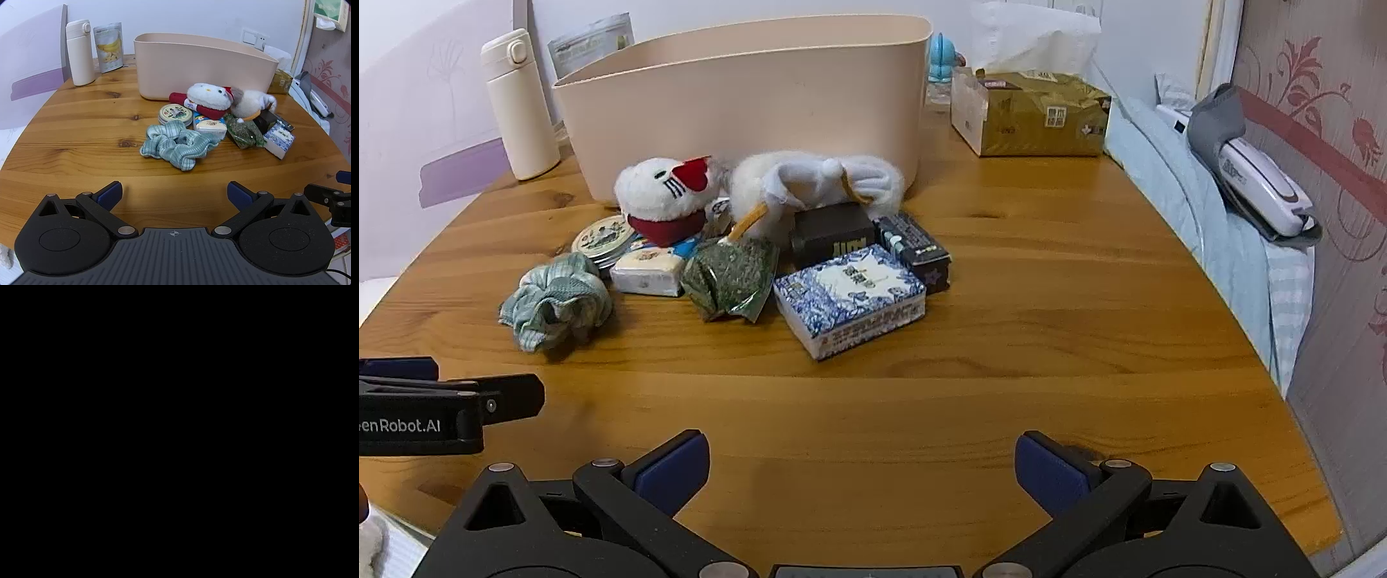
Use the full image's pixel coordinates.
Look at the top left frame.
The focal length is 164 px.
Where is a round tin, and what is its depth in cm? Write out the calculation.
Position in the image: (175, 114)
Opposite edges: (158, 113), (192, 115)
Apparent size = √((192 - 158)² + (115 - 113)²) = 34 px
Actual size ≈ 5.2 cm
Distance = focal length · actual size / apparent size = 164 · 5.2 / 34 = 25.1 cm
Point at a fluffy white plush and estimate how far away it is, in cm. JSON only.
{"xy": [252, 103], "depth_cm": 22.9}
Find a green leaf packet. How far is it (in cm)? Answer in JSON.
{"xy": [243, 131], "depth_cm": 22.0}
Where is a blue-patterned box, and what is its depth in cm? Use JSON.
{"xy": [279, 138], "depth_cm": 22.4}
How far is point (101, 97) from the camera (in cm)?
32.0
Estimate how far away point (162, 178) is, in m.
0.188
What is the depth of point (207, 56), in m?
0.237
